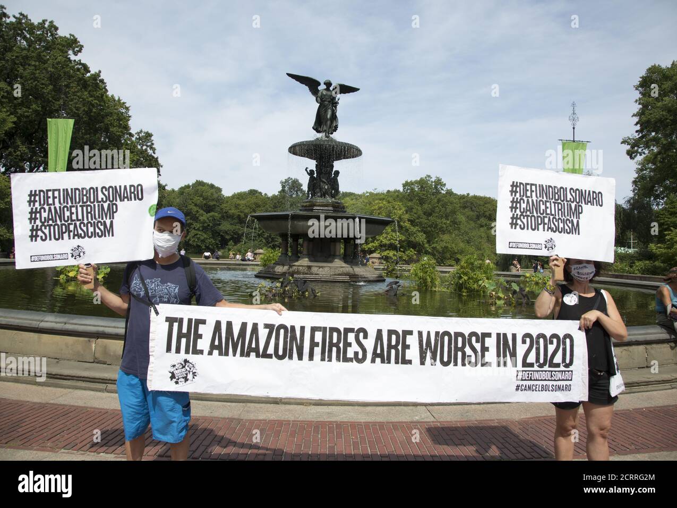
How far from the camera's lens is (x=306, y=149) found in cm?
2074

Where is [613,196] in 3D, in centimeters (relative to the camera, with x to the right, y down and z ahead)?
(261, -55, 426)

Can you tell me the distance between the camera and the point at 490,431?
4.73 m

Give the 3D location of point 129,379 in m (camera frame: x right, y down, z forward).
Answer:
(-1.52, 0.91, 3.24)

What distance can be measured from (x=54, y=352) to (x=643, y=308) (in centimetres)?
1371

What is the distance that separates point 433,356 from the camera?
3888 mm

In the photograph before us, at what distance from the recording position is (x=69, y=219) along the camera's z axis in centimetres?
369

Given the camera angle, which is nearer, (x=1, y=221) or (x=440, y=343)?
(x=440, y=343)

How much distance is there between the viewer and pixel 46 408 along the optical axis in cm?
495

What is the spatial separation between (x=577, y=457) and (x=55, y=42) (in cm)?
4205

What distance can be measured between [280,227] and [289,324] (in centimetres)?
1496

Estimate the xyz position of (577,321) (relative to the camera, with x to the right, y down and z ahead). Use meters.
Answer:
(1.94, 0.55, 3.63)

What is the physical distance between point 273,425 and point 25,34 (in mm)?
41163

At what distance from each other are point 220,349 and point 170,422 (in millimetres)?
703

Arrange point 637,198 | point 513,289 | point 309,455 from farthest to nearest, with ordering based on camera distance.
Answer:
point 637,198 > point 513,289 > point 309,455

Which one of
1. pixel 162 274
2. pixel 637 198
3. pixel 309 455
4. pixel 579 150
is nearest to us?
pixel 162 274

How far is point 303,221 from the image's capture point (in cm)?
1804

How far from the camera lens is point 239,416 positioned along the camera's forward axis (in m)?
4.92

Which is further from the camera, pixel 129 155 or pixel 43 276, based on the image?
pixel 129 155

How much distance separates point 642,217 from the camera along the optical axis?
4215cm

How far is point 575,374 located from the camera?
12.1 ft

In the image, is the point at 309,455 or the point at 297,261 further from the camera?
the point at 297,261
